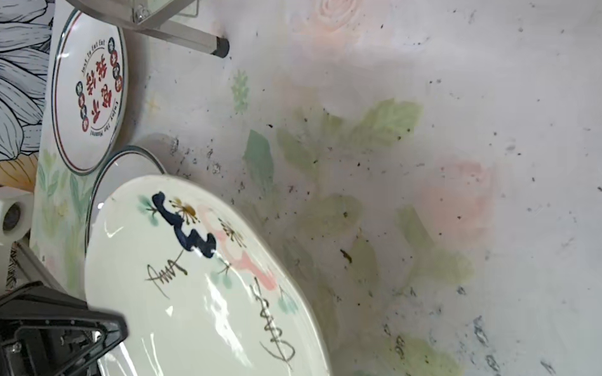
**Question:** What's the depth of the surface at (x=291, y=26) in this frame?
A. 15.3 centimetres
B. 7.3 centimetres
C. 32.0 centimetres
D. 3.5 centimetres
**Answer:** C

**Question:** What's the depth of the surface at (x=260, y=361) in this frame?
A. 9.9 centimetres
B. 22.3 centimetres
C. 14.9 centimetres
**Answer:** B

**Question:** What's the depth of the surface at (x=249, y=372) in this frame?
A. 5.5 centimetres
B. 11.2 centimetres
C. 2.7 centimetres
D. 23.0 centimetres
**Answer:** D

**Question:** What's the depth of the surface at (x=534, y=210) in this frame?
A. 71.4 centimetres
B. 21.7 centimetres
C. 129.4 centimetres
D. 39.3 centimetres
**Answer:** B

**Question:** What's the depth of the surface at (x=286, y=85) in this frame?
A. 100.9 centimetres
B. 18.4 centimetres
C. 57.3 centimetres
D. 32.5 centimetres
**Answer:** D

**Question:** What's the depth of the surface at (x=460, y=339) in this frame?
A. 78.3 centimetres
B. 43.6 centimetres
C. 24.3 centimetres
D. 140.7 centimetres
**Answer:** C

